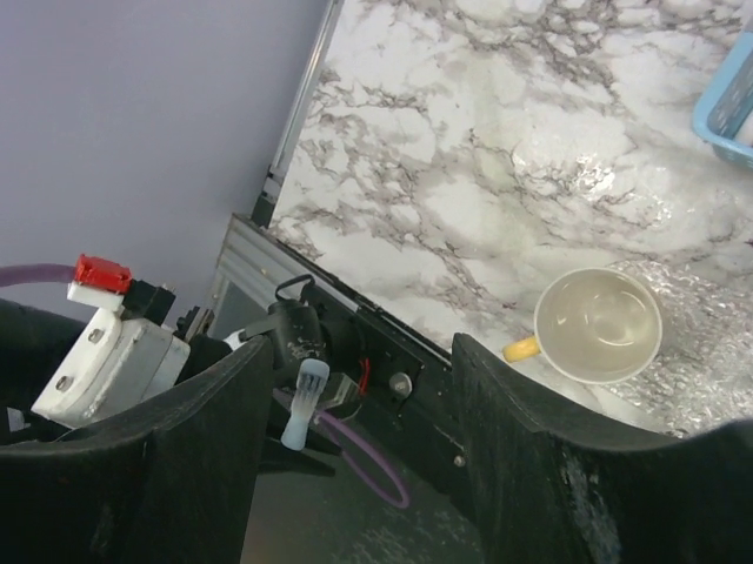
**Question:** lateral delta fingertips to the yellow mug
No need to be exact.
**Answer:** It comes to 19 cm to the right.

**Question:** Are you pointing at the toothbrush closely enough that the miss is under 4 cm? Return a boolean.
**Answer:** False

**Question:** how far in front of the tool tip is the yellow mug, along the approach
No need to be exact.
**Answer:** About 15 cm, forward only.

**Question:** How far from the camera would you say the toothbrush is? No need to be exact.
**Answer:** It's roughly 24 cm from the lens.

